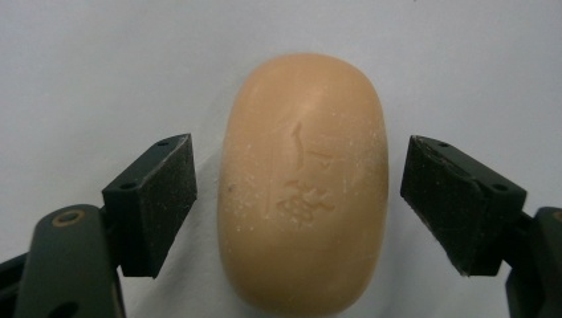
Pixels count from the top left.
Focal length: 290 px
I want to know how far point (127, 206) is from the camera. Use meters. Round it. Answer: roughly 0.07 meters
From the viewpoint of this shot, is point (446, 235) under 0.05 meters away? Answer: no
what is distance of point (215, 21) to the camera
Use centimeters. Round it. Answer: roughly 13 centimeters
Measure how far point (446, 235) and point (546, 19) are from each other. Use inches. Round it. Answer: roughly 5 inches
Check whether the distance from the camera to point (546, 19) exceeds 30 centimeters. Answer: no
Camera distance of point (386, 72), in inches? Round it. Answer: roughly 5 inches
